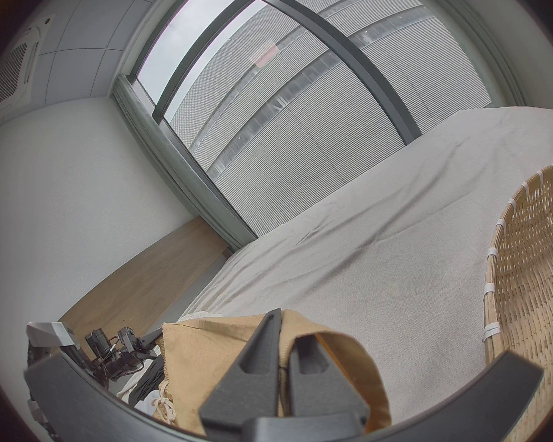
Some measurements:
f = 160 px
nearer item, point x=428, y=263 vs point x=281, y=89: point x=428, y=263
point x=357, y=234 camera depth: 369 millimetres
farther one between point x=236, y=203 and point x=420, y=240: point x=236, y=203
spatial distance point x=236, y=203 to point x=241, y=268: 702 millimetres
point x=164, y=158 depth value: 1196 millimetres
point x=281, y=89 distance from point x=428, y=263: 1174 millimetres
